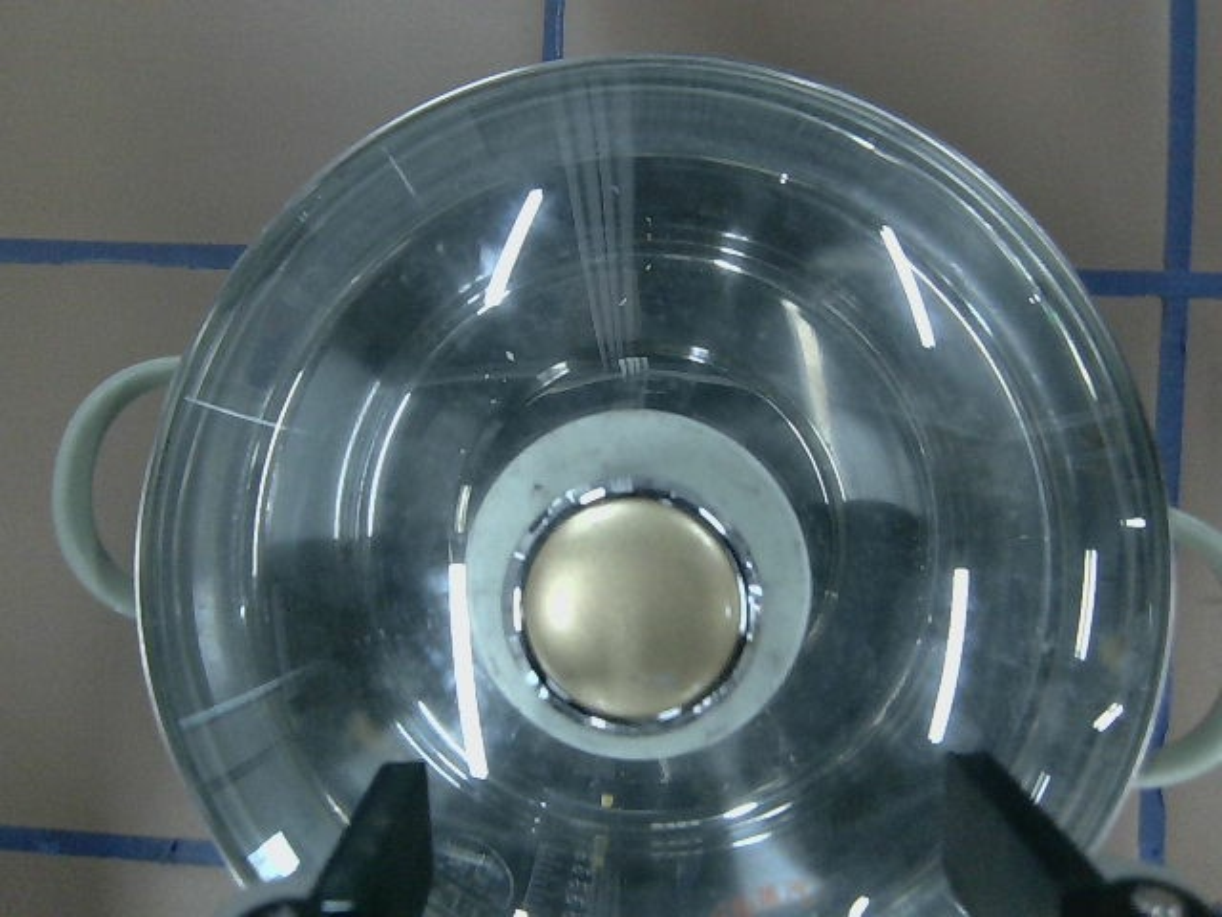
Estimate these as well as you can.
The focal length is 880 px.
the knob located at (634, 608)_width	3.7 centimetres.
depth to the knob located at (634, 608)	14.2 centimetres.
